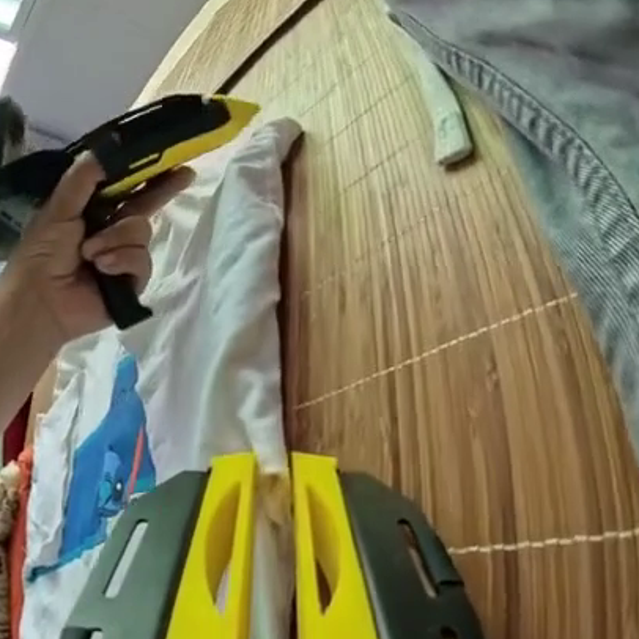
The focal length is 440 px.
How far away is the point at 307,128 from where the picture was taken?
0.309 metres

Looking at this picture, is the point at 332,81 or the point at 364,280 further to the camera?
the point at 332,81

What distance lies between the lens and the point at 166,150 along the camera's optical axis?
0.223m

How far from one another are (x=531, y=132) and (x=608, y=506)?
0.108 meters

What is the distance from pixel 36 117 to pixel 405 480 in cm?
264.9

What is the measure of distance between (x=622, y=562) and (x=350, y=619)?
0.071 metres

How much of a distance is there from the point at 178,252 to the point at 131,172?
0.150 m

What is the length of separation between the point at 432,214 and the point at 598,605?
0.496 ft

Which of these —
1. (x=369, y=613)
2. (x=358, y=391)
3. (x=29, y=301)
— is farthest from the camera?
(x=29, y=301)

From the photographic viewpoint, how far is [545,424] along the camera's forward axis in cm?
11.3

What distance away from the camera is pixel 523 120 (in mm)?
130

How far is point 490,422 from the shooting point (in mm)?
126

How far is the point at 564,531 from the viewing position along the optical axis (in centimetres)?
9.5

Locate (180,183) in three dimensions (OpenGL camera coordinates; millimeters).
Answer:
(-78, 84, -255)

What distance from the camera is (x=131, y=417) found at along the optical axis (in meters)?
0.331

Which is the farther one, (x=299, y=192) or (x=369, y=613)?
(x=299, y=192)

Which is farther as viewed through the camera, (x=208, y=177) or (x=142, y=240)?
(x=208, y=177)

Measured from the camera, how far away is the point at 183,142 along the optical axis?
22.4 cm

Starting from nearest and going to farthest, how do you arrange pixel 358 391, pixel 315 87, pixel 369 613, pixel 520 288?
pixel 369 613, pixel 520 288, pixel 358 391, pixel 315 87

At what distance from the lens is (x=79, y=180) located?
0.704 feet

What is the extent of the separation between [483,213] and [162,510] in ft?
0.486

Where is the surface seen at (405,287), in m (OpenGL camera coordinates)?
(0.034, 0.014, -0.178)

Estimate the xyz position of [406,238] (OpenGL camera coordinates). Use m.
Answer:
(0.036, 0.035, -0.189)
